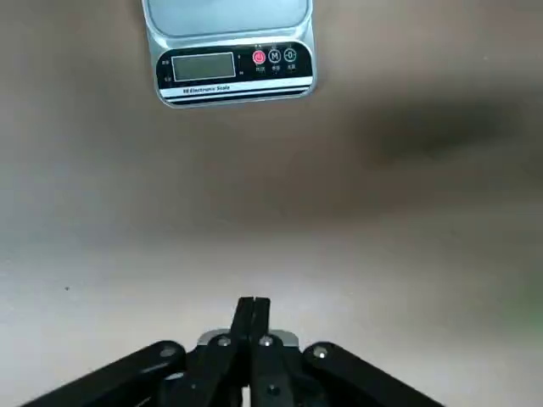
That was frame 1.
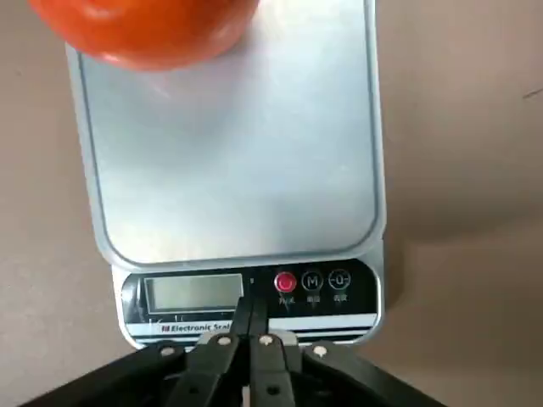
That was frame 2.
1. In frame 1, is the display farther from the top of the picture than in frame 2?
no
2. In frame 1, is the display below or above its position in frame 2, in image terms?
above
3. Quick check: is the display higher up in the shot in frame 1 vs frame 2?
yes
